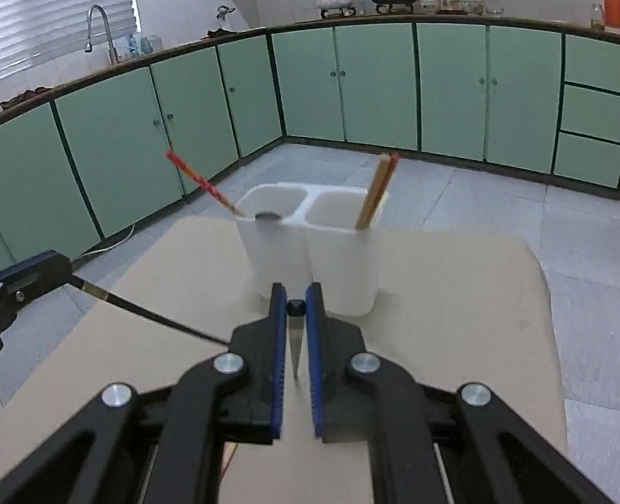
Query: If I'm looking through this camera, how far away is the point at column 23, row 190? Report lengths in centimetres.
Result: Close to 107.6 cm.
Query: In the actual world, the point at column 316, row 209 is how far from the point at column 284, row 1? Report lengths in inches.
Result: I get 101.2 in.
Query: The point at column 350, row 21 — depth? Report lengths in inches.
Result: Somewhere near 61.7 in.
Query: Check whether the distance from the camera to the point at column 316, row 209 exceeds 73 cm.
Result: No.
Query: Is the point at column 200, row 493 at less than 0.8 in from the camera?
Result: No.
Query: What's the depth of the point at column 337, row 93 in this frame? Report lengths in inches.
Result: 74.4 in or so.
